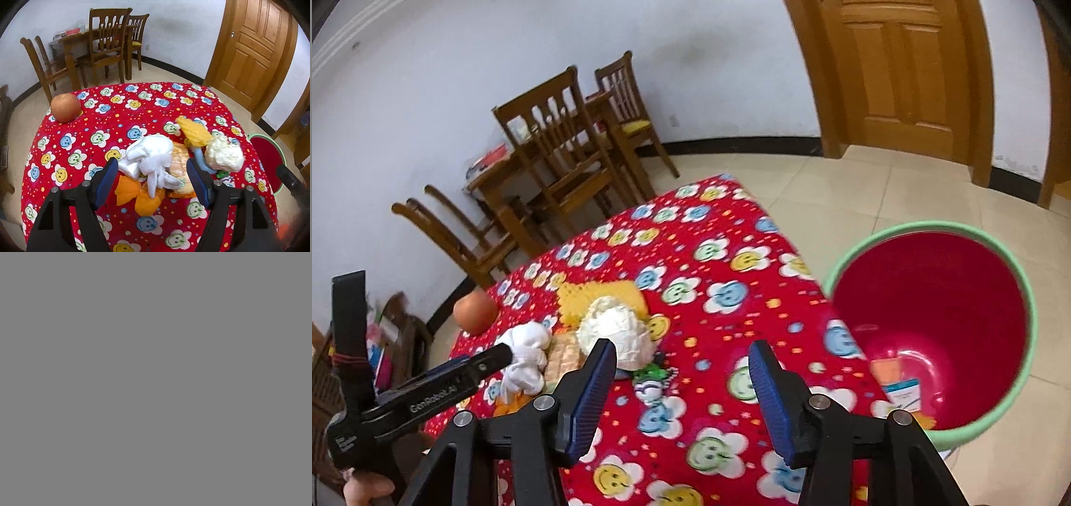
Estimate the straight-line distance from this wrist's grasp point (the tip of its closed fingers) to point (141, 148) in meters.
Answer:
0.021

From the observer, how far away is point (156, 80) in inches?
59.88

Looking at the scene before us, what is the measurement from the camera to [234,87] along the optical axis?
4.509 feet

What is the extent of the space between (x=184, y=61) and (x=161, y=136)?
1.733 meters

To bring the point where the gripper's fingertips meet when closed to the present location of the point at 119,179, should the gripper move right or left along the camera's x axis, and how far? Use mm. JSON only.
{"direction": "left", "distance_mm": 47}

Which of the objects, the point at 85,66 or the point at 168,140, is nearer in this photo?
the point at 168,140

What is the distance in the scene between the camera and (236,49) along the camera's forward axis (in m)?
1.038

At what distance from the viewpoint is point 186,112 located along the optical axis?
0.932 feet

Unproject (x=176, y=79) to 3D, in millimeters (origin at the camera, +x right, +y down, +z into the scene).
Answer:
(343, -715, 1622)

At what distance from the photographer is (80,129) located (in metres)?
0.216

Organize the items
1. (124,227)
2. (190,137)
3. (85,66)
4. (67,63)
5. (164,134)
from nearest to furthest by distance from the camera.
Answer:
(124,227) → (190,137) → (164,134) → (67,63) → (85,66)

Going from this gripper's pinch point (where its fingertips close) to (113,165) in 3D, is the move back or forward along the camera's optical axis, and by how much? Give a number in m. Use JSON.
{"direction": "back", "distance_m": 0.030}

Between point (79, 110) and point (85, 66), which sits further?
point (85, 66)

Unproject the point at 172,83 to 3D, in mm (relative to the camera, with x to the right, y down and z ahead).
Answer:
(63, -147, 372)

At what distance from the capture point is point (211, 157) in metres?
0.156

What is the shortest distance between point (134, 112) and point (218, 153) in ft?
0.621

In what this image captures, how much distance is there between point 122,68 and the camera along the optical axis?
117.4 cm

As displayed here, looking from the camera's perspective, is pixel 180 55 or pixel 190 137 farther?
pixel 180 55

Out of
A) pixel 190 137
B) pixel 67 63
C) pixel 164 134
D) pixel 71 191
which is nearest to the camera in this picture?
pixel 71 191

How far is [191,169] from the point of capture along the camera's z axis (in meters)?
0.101

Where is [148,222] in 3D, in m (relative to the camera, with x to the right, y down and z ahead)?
(-0.007, 0.129, 0.125)

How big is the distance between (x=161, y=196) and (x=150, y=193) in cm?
2.0

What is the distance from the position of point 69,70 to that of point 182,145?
1.107 meters

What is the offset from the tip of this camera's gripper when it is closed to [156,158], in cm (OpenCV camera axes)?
(0.3, 0.1, 0.7)

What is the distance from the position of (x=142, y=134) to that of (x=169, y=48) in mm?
1800

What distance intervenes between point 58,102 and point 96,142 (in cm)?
12.9

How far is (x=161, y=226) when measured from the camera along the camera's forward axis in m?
0.122
